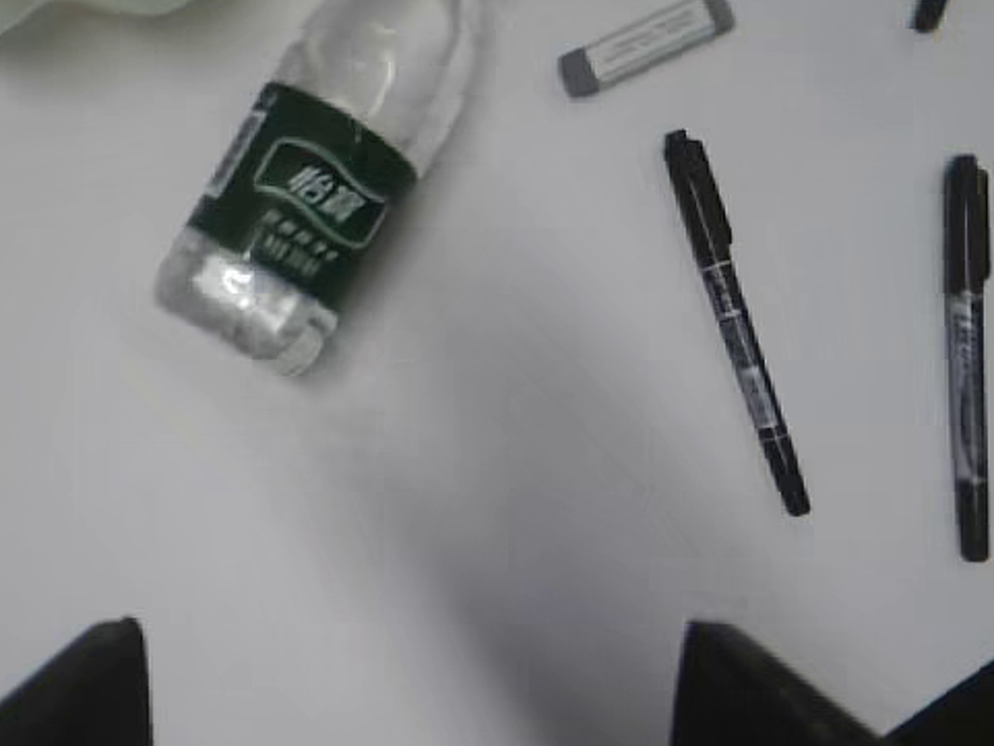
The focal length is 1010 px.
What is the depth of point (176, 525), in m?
0.364
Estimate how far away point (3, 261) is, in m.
0.371
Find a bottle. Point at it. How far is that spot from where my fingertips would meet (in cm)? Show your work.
Where the fingertips would meet: pixel (407, 723), depth ~ 12.0 cm
Bottle: pixel (354, 116), depth ~ 30.9 cm
Ahead = object depth - fingertip depth = 30.9 - 12.0 = 18.9 cm
Right of the fingertips ~ -1.2 cm
Down from the fingertips ~ -12.9 cm
Distance = sqrt(ahead**2 + right**2 + down**2) = sqrt(18.9**2 + (-1.2)**2 + (-12.9)**2) = 22.9 cm
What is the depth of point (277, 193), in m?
0.308
